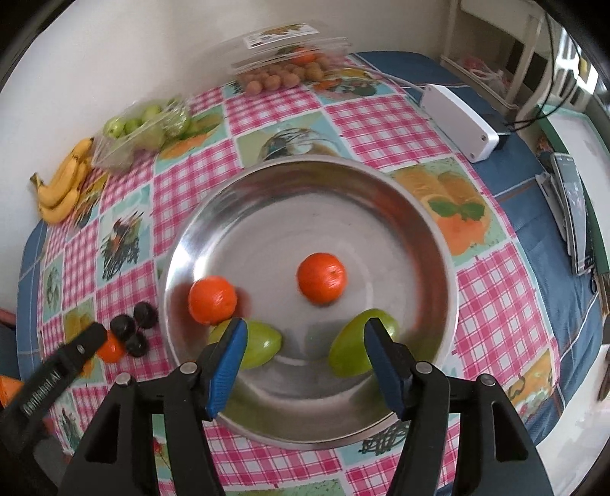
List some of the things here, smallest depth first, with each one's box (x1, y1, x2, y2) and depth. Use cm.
green fruit: [328, 309, 398, 377], 14.2 cm
green fruit: [208, 319, 282, 369], 15.3 cm
brown round fruit: [297, 253, 347, 305], 15.9 cm
white power strip: [420, 84, 499, 163], 18.7 cm
large metal bowl: [160, 155, 457, 449], 20.8 cm
clear green fruit container: [92, 96, 190, 175], 22.7 cm
green fruit: [134, 124, 166, 151], 24.9 cm
brown round fruit: [316, 56, 331, 71], 26.6 cm
brown round fruit: [305, 64, 324, 82], 27.0 cm
green fruit: [141, 104, 162, 122], 27.1 cm
brown round fruit: [282, 72, 300, 88], 27.2 cm
brown round fruit: [264, 75, 282, 91], 27.3 cm
green fruit: [124, 118, 143, 135], 27.5 cm
brown round fruit: [245, 80, 263, 96], 27.5 cm

